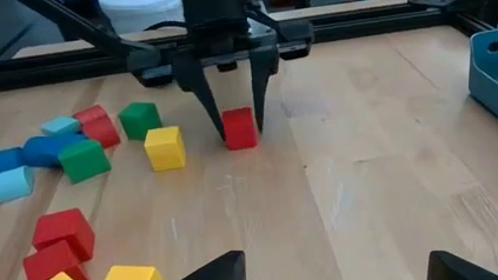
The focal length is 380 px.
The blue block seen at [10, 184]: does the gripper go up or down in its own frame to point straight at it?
Down.
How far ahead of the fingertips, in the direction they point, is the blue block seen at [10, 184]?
Around 235mm.
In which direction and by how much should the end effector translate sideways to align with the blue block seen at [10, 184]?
280mm left.
